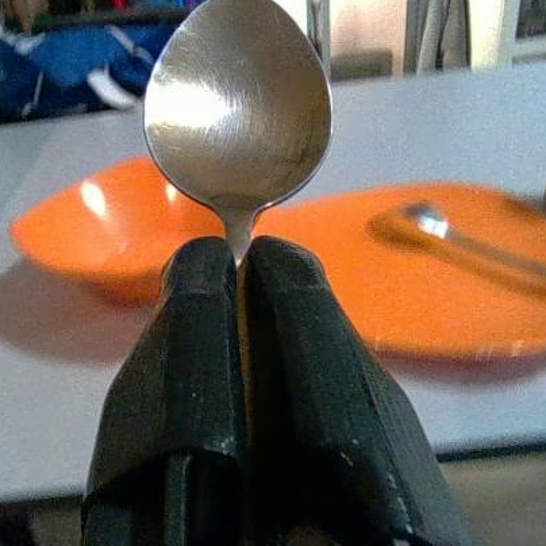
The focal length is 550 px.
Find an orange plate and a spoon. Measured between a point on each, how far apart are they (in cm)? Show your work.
Orange plate: at (462, 261), depth ≈ 38.5 cm
Spoon: at (237, 112), depth ≈ 13.1 cm
Difference across the image ≈ 18.5 cm
Depth difference = 38.5 - 13.1 = 25.4 cm
Straight-line distance = sqrt(difference across the image^2 + depth difference^2) = sqrt(18.5^2 + 25.4^2) = 31.4 cm
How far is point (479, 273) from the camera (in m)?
0.370
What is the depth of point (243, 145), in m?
0.128
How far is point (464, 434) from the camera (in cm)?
26.6
